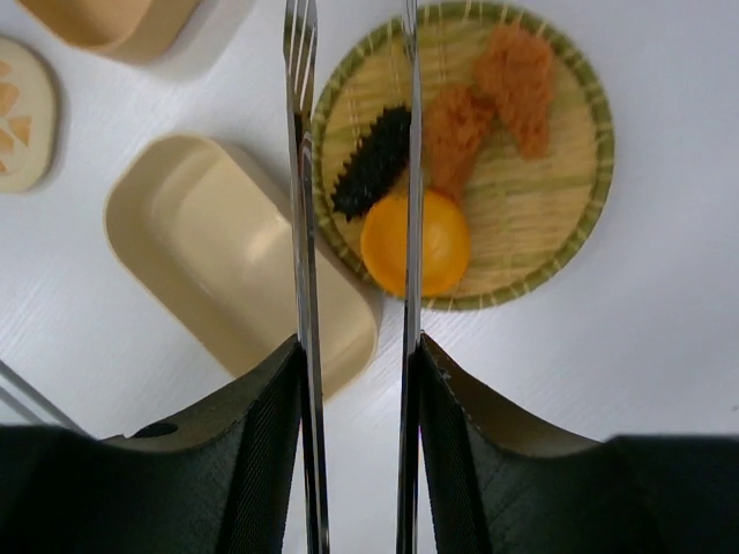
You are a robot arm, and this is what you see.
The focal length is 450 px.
Please compare the point at x=472, y=387 and the point at x=453, y=293 and say which is nearer to the camera. -> the point at x=472, y=387
camera to the point at x=450, y=61 longer than camera to the point at x=31, y=308? -> no
What's the distance from my viewpoint to the point at x=731, y=162? -> approximately 0.267 metres
The point at x=469, y=139 vs the point at x=285, y=409, which is nearer the lens? -> the point at x=285, y=409
